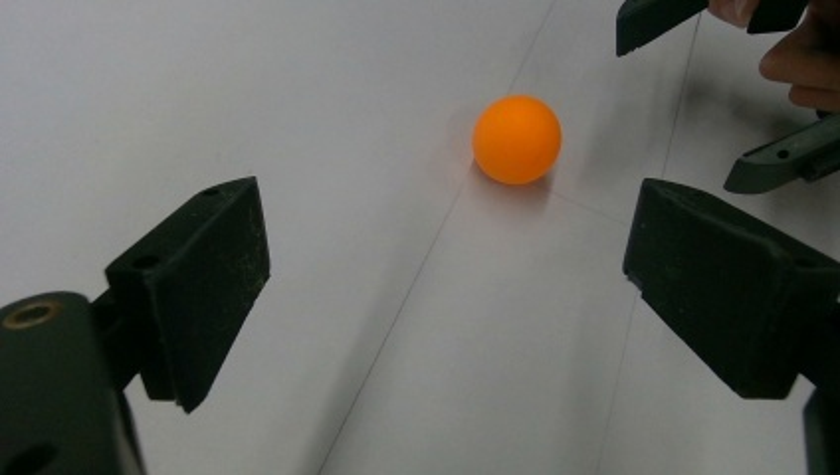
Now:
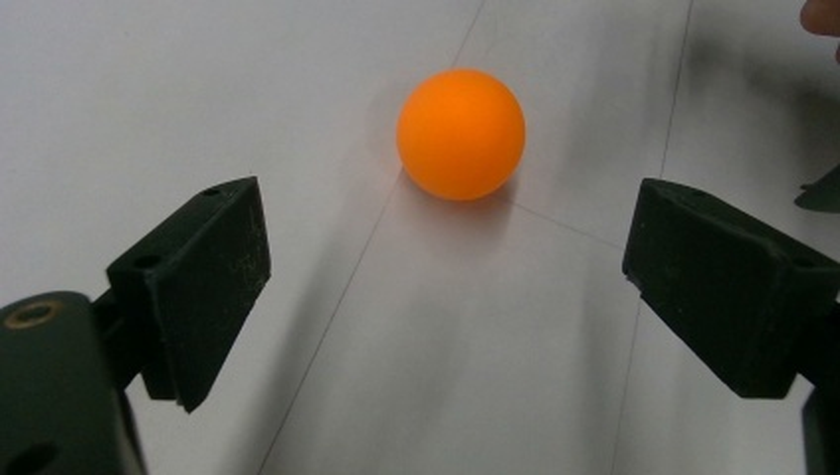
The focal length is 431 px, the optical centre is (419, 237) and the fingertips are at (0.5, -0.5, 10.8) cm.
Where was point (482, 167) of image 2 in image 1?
[532, 158]
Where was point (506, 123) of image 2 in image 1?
[548, 133]
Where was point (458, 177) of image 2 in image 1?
[516, 164]
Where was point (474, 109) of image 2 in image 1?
[526, 123]
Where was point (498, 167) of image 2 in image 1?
[541, 162]
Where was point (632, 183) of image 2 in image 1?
[637, 181]
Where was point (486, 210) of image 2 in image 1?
[532, 194]
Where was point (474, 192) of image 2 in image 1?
[524, 179]
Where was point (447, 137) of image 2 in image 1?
[509, 137]
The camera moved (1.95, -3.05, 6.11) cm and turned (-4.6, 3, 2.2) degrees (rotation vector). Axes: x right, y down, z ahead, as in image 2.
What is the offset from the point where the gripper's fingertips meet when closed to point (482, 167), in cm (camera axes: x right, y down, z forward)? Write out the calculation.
In image 1: (532, 158)
Lens distortion: small
Without the rotation = (532, 158) rotated by (4.6, -3, -2.2) degrees = (506, 119)
Shift in y = 119 - 167 = -48 px
Pixels from centre = 119 - 237 = -118 px
Depth = (focal length * move down - pixels from centre * move ahead) / shift = (431 * (-3.05) - (-118) * 6.11) / (-48) = (-1314.55 - (-720.98)) / (-48) = -593.57 / (-48) = 12.4 cm
Right of the camera = (x - centre x) * depth / focal length = (482 - 419) * 12.4 / 431 = 1.8 cm
Down from the camera = (y - centre y) * depth / focal length = (167 - 237) * 12.4 / 431 = -2.0 cm
Offset = (right, down, depth) - fingertips = (1.8, -2.0, 12.4) - (0.5, -0.5, 10.8) = (1.3, -1.5, 1.6) cm
Would closing now pinch that exact spot? no
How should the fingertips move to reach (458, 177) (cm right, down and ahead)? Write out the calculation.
In image 1: (516, 164)
Lens distortion: small
Without the rotation = (516, 164) rotated by (4.6, -3, -2.2) degrees = (490, 125)
Shift in y = 125 - 177 = -52 px
Pixels from centre = 125 - 237 = -112 px
Depth = (focal length * move down - pixels from centre * move ahead) / shift = (431 * (-3.05) - (-112) * 6.11) / (-52) = (-1314.55 - (-684.32)) / (-52) = -630.23 / (-52) = 12.1 cm
Right of the camera = (x - centre x) * depth / focal length = (458 - 419) * 12.1 / 431 = 1.1 cm
Down from the camera = (y - centre y) * depth / focal length = (177 - 237) * 12.1 / 431 = -1.7 cm
Offset = (right, down, depth) - fingertips = (1.1, -1.7, 12.1) - (0.5, -0.5, 10.8) = (0.6, -1.2, 1.3) cm
Would closing now pinch that exact spot? no
